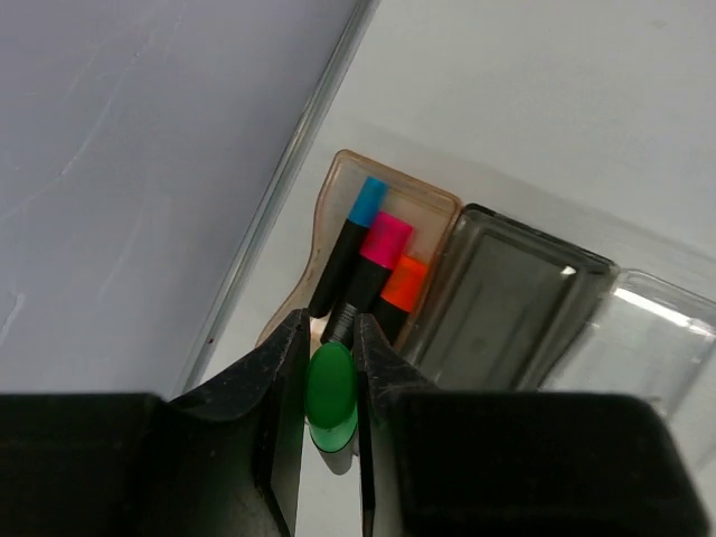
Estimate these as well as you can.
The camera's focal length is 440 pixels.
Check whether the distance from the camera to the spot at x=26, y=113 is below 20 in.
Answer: Yes.
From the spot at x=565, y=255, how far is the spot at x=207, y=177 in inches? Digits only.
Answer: 9.8
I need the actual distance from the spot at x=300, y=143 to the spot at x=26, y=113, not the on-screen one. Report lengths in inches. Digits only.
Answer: 7.6
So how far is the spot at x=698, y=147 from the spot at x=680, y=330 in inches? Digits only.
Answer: 4.1
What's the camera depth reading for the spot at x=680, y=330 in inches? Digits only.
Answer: 9.8
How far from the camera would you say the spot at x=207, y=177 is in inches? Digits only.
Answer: 12.7
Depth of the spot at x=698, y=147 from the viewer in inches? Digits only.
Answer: 9.6
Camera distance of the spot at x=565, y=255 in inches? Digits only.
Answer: 10.6
